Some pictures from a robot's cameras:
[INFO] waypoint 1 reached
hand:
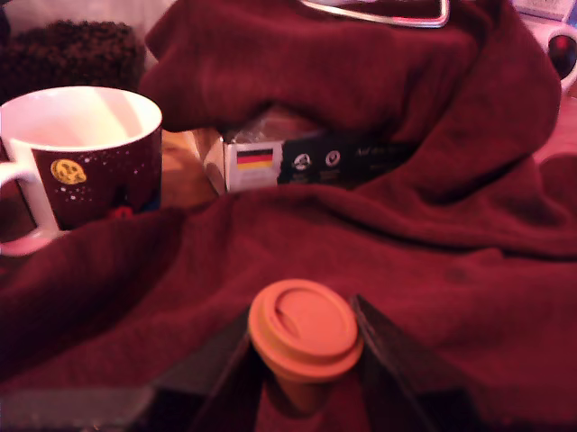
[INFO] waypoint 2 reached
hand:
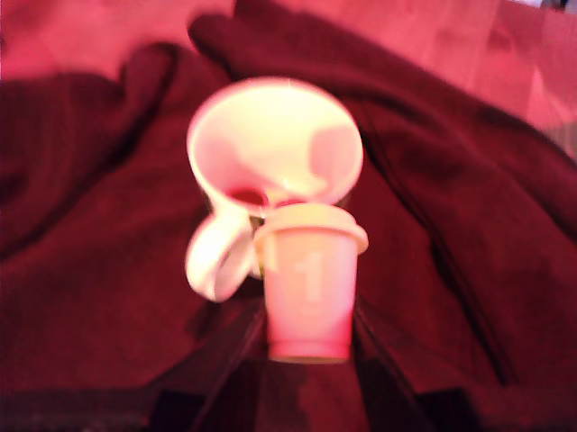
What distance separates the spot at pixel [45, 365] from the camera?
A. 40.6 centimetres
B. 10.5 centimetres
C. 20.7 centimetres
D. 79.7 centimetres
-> C. 20.7 centimetres
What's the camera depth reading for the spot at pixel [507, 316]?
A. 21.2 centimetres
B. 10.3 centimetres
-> A. 21.2 centimetres
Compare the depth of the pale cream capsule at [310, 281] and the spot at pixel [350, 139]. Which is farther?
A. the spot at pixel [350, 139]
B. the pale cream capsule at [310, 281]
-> A. the spot at pixel [350, 139]
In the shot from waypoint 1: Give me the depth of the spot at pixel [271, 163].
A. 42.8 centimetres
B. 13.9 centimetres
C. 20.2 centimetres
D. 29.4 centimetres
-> D. 29.4 centimetres
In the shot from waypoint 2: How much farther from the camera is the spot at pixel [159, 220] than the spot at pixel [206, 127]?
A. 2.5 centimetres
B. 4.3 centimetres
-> B. 4.3 centimetres
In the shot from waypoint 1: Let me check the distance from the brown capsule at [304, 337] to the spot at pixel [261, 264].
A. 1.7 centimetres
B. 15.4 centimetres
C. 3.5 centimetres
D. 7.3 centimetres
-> B. 15.4 centimetres
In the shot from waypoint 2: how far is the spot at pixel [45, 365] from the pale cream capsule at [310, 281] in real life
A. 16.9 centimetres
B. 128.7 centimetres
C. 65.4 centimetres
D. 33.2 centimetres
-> A. 16.9 centimetres
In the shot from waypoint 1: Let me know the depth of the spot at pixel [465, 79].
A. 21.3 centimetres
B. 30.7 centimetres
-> B. 30.7 centimetres
